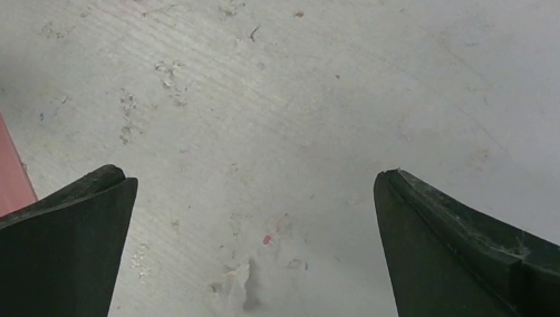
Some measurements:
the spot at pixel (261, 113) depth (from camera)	27.9 cm
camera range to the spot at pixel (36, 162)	27.6 cm
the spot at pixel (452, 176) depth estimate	28.1 cm
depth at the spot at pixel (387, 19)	28.1 cm
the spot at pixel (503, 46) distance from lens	28.2 cm
